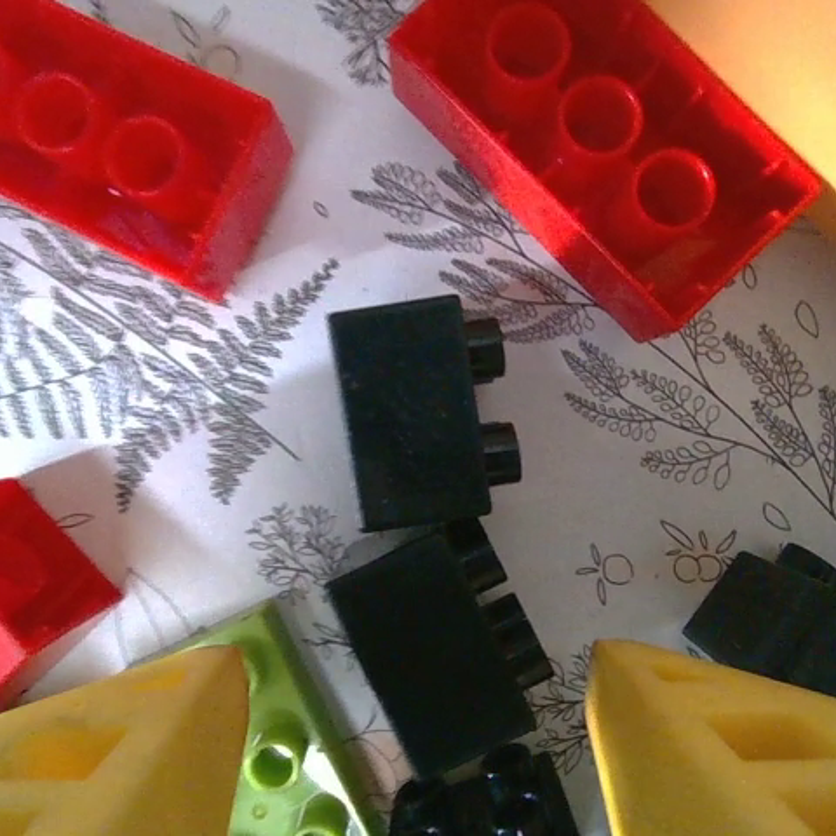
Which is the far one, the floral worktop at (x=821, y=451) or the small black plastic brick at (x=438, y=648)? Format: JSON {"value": "floral worktop"}
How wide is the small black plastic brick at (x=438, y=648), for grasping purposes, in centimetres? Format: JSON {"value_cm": 2.5}
